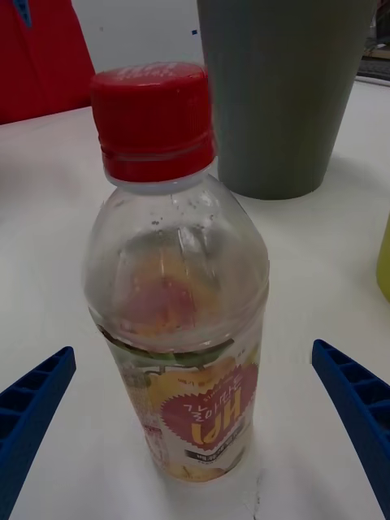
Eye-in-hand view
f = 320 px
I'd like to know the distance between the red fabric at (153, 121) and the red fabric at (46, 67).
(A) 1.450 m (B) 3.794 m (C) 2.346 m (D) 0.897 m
(D) 0.897 m
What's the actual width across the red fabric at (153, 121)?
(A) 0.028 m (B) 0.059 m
(A) 0.028 m
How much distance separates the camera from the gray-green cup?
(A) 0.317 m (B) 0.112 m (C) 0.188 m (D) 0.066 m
(A) 0.317 m
